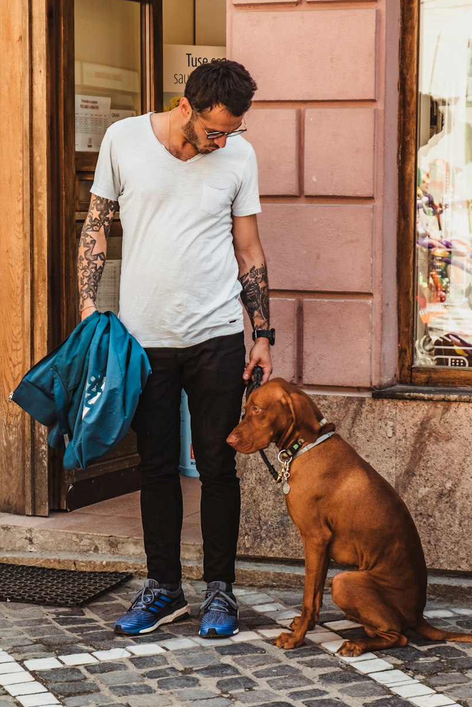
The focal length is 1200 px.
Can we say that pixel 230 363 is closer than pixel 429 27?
Yes

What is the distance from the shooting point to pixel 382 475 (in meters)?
5.50

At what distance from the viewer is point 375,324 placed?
5495 millimetres

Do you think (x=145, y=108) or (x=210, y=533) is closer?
(x=210, y=533)

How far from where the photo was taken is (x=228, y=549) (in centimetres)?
489

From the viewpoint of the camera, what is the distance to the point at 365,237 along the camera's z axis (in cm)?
545

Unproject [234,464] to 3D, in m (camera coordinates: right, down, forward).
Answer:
(0.00, 0.45, 4.86)

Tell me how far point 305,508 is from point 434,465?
1.05 m

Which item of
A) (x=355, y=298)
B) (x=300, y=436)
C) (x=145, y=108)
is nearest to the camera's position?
(x=300, y=436)

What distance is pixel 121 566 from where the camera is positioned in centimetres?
572

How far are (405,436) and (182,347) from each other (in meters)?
1.30

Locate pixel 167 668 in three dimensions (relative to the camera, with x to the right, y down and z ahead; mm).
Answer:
(-253, 1166, 4436)

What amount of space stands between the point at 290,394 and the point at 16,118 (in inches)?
93.9

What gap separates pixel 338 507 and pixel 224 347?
0.77 metres

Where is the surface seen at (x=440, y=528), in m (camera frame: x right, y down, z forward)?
(0.93, 0.80, 5.46)

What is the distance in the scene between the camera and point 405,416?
215 inches

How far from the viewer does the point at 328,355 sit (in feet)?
18.3

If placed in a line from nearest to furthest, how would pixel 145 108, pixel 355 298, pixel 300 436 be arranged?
1. pixel 300 436
2. pixel 355 298
3. pixel 145 108

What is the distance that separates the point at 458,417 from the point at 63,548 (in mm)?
2057

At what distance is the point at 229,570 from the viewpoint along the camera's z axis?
194 inches

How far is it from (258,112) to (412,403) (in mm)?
1523

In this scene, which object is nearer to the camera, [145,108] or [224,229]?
[224,229]

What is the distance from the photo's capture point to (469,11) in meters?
5.60
